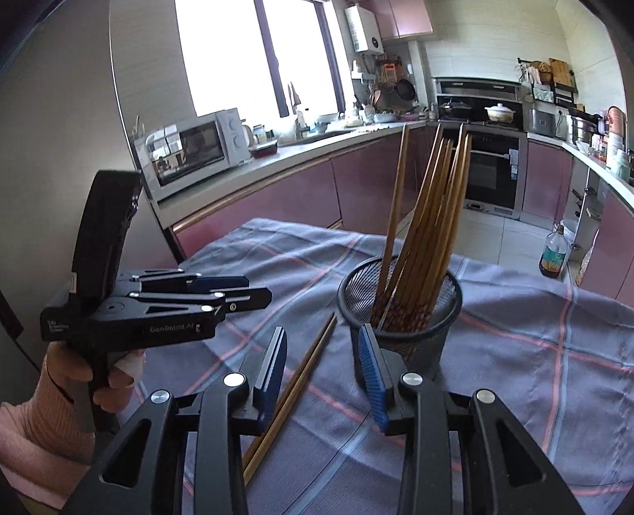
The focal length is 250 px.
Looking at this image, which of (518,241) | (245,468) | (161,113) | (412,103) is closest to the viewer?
(245,468)

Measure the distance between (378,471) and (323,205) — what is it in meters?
1.024

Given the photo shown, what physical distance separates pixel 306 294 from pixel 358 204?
105.2 centimetres

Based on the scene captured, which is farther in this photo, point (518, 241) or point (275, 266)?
point (518, 241)

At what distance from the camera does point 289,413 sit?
0.633 ft

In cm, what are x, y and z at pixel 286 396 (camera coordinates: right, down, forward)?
(-2.9, 12.8, 20.5)

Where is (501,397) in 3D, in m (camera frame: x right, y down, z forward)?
(0.164, 0.121, 0.150)

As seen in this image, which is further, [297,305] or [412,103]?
[412,103]

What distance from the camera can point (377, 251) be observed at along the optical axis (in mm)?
371

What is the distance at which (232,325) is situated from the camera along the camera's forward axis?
0.303 metres

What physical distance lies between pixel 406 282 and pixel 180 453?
184 millimetres

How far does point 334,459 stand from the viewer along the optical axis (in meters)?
0.148

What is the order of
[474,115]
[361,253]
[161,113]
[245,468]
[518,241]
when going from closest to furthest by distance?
[245,468] < [361,253] < [161,113] < [518,241] < [474,115]

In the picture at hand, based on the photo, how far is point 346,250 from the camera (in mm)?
388

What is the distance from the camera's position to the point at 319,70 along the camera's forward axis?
1.739 metres

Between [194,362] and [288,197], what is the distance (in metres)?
0.743

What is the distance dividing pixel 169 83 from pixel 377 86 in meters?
1.879

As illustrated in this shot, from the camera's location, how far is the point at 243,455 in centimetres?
15.9

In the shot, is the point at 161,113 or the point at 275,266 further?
the point at 161,113

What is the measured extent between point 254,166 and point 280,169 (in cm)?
9.6

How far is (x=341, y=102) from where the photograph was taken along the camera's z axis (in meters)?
1.990

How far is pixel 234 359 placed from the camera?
25.4cm

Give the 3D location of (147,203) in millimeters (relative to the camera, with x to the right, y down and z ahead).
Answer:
(-394, -131, 475)
